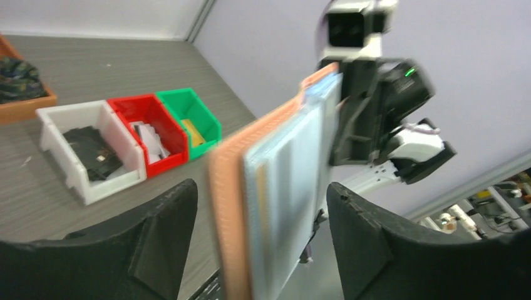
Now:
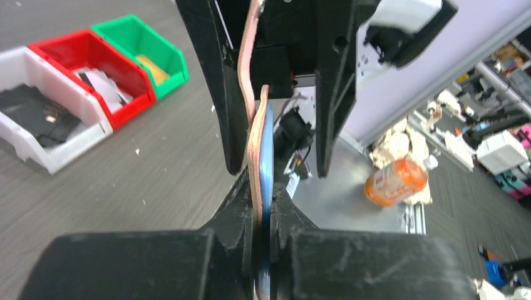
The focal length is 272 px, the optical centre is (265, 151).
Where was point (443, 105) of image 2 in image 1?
[457, 218]
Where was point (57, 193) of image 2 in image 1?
[84, 222]
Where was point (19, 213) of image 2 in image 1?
[49, 233]
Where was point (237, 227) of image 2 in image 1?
on the gripper
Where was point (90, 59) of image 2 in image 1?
[146, 115]
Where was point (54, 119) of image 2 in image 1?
[103, 159]
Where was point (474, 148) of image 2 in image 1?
hidden
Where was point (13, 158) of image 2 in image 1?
[61, 184]
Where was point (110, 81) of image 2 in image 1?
[156, 136]
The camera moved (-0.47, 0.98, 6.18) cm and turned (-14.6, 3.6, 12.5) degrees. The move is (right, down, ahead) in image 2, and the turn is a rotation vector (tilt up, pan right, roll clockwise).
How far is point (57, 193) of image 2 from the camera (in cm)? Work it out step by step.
Same point in image 1: (84, 222)
Lens distortion: small
Without the rotation = (84, 222) rotated by (14.6, -3.6, -12.5) degrees = (81, 192)
Shift in x = 81 - 57 = 24 px
Pixels from centre = 81 - 265 = -184 px
Depth = (focal length · move right - pixels from centre · move ahead) / shift = (272 · (-0.47) - (-184) · 6.18) / 24 = (-127.84 - (-1137.12)) / 24 = 1009.28 / 24 = 42.1 cm
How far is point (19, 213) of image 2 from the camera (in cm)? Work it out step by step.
Same point in image 1: (49, 233)
Lens distortion: small
Without the rotation = (49, 233) rotated by (14.6, -3.6, -12.5) degrees = (51, 209)
Shift in x = 51 - 19 = 32 px
Pixels from centre = 51 - 265 = -214 px
Depth = (focal length · move right - pixels from centre · move ahead) / shift = (272 · (-0.47) - (-214) · 6.18) / 32 = (-127.84 - (-1322.52)) / 32 = 1194.68 / 32 = 37.3 cm
